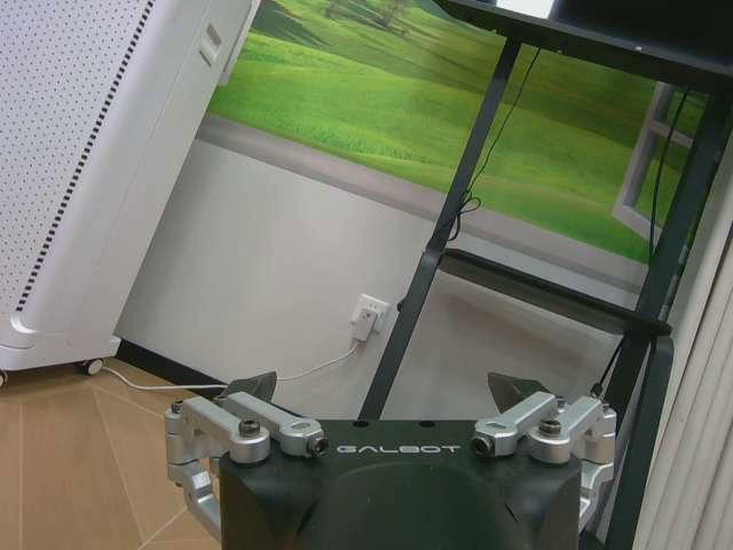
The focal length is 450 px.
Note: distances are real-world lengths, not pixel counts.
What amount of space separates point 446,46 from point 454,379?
944mm

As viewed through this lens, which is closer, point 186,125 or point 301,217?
point 186,125

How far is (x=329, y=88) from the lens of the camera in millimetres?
1303

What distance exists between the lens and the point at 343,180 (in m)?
1.277

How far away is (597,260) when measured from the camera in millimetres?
1192

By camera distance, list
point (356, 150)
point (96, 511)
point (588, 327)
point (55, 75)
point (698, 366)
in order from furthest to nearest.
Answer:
point (356, 150) → point (588, 327) → point (698, 366) → point (55, 75) → point (96, 511)

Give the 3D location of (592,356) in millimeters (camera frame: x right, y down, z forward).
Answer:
(613, 206, 1173)

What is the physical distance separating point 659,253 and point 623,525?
0.608m

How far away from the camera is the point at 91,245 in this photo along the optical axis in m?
0.902

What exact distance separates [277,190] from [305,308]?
1.150ft

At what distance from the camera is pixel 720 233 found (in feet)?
3.420

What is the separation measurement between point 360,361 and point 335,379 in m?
0.086

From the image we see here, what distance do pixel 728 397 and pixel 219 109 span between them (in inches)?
59.31

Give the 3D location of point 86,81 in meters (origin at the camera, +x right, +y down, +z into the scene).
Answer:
(-0.518, -0.374, 0.842)

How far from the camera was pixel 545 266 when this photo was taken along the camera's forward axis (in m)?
1.204

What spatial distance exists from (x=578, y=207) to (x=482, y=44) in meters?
0.540

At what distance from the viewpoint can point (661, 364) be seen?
89.9 cm

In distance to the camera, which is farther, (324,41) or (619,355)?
(324,41)

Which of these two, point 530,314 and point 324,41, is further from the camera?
point 324,41

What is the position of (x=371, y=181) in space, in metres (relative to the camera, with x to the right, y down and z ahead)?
(0.033, -0.275, 1.269)

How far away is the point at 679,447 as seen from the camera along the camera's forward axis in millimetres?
993

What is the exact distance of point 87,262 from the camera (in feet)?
2.981

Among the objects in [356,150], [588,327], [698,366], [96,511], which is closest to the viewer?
[96,511]
